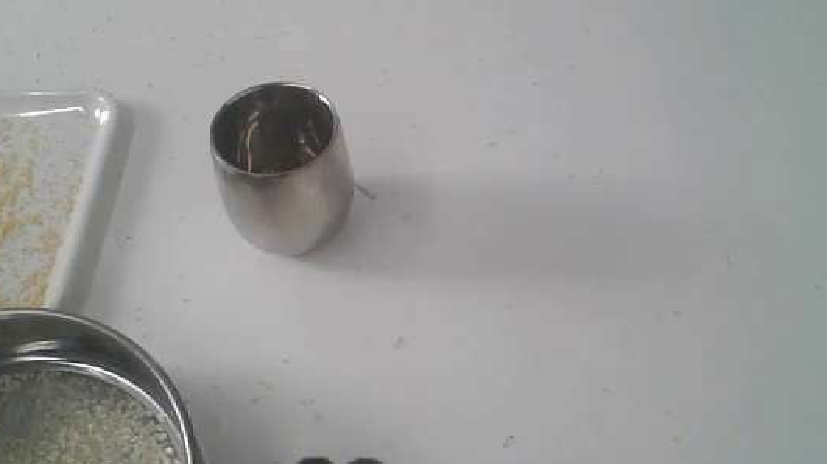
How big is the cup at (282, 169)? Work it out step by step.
Physical size ≈ 9.4 cm
Edge pixels: (261, 84), (303, 252)
Apparent size = √((303 - 261)² + (252 - 84)²) = 173 px
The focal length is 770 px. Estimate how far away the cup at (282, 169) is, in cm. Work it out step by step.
Depth = focal length · physical size / apparent size = 770 · 9.4 / 173 = 41.8 cm
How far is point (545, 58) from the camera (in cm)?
52.4
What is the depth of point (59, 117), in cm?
52.4
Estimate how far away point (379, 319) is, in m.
0.420
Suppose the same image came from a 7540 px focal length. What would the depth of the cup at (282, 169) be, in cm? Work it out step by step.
Depth = focal length · physical size / apparent size = 7540 · 9.4 / 173 = 409.7 cm
